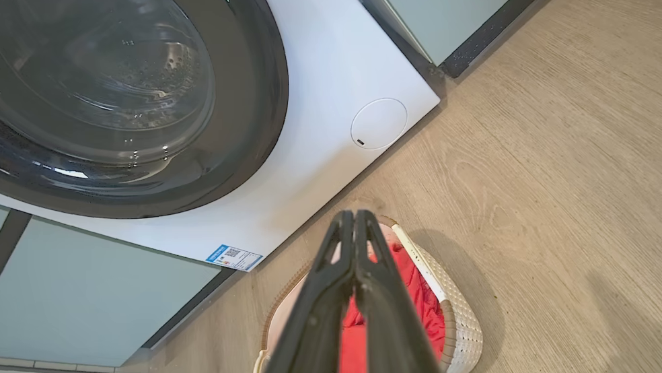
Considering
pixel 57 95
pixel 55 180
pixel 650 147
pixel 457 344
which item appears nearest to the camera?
pixel 457 344

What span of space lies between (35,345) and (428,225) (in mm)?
1007

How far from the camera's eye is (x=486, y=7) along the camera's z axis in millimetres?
522

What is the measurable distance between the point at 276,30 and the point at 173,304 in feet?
2.496

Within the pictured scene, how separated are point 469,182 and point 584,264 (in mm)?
200

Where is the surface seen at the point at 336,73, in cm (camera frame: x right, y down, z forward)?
(0.8, -18.2, 52.1)

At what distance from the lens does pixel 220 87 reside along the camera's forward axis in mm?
472

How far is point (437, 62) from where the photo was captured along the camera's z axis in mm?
569

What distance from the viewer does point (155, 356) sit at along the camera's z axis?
43.89 inches

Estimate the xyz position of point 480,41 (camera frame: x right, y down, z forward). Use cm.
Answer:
(27.4, -26.7, 57.8)

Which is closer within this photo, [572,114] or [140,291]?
[572,114]

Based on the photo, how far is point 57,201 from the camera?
531mm

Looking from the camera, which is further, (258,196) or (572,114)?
(258,196)

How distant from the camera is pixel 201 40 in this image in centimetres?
43.2

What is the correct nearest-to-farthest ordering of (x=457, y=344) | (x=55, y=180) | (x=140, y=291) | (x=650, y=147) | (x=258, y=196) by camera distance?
(x=457, y=344)
(x=650, y=147)
(x=55, y=180)
(x=258, y=196)
(x=140, y=291)

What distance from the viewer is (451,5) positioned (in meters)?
0.505

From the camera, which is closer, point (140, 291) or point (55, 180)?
point (55, 180)

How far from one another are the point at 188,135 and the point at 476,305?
0.506 meters

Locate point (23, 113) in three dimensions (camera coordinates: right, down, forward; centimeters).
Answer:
(-42.5, -10.1, 45.9)

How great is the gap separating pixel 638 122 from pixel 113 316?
43.99 inches

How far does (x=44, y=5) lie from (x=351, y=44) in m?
0.386

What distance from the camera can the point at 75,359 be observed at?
0.957 meters

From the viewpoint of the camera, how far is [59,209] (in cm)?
53.9
